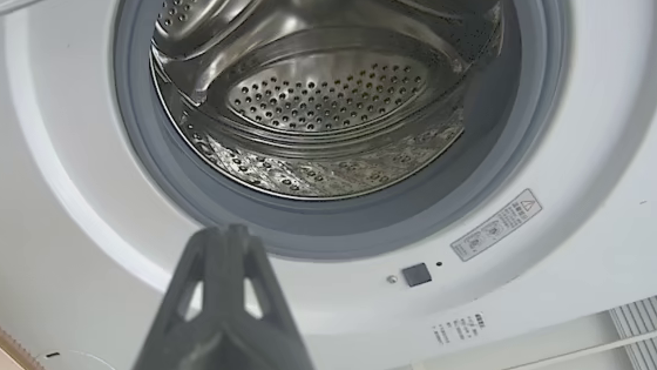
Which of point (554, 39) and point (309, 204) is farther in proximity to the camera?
point (309, 204)

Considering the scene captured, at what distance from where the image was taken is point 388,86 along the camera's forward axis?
0.521 metres

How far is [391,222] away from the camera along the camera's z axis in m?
0.536

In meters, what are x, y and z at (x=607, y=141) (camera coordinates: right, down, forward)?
(0.216, -0.033, 0.491)

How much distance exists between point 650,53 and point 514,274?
0.207 meters

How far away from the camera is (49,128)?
1.531 ft

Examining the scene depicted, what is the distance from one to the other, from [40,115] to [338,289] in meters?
0.320

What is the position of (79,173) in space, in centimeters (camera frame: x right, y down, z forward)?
(-22.3, -1.1, 48.9)

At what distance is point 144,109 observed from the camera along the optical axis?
0.471 metres

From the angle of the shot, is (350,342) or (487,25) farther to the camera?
(350,342)

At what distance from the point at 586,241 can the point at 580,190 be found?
4.5 cm

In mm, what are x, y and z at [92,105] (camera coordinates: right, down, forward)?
(-198, -68, 461)

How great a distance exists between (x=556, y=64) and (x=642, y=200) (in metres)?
0.141

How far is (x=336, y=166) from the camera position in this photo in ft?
1.804

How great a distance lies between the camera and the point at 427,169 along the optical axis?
0.530m

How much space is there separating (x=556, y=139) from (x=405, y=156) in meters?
0.121

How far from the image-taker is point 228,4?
0.474 meters

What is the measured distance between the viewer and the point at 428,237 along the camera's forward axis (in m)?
0.545

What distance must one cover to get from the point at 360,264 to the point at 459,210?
0.103 meters

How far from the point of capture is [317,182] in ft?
1.817
